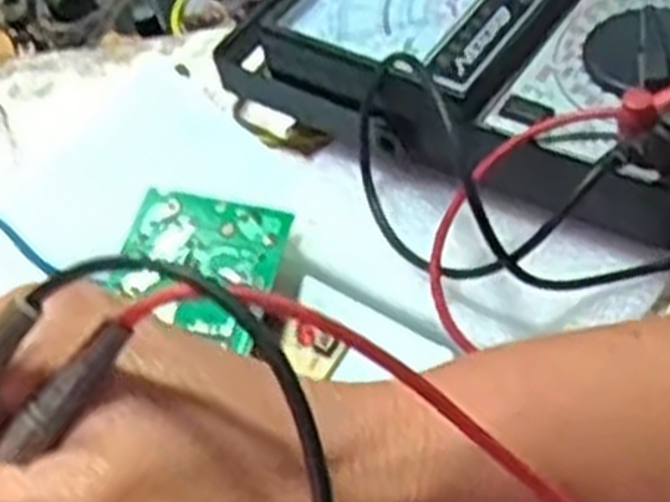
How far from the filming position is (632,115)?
0.328 metres

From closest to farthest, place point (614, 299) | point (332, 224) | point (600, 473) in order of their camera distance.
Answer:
point (600, 473)
point (614, 299)
point (332, 224)

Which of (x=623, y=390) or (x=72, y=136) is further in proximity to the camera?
(x=72, y=136)

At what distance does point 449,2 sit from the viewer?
395 millimetres

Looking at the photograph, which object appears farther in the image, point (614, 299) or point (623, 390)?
point (614, 299)

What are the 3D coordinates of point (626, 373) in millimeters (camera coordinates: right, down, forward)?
(67, 28, 260)

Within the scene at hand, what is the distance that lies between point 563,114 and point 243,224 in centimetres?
10.9

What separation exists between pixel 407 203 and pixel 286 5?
81mm

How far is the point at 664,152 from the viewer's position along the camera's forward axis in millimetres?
326

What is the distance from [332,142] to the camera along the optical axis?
41.6cm

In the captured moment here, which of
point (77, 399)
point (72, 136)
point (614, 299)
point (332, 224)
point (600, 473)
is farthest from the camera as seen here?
point (72, 136)

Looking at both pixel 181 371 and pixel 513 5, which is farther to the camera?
pixel 513 5

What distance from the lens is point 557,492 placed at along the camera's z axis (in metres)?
0.242

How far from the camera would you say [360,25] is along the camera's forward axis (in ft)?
1.301

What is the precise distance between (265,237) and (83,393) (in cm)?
15.4

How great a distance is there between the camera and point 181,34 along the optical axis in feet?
1.553

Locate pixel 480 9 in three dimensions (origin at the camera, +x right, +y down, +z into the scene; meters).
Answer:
(0.049, -0.082, 0.382)

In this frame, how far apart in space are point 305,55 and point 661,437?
19.6 cm

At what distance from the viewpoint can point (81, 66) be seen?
460 mm

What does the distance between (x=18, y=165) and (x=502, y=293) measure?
195mm

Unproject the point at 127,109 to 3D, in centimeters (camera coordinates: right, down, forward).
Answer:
(-7.7, -5.3, 43.8)

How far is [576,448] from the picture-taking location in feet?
0.813

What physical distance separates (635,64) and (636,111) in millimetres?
40
